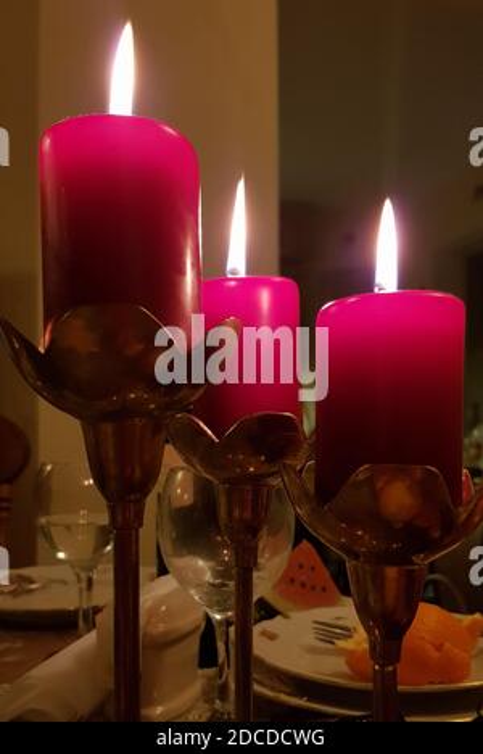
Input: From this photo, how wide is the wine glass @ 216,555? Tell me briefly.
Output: It measures about 91 mm.
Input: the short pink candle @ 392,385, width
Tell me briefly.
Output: Approximately 63 mm.
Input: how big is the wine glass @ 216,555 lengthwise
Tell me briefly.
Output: 179 mm, roughly.
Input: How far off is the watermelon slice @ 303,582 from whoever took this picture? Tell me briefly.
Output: Somewhere near 1106 mm.
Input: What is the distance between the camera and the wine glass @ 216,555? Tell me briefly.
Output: That's 846 mm.
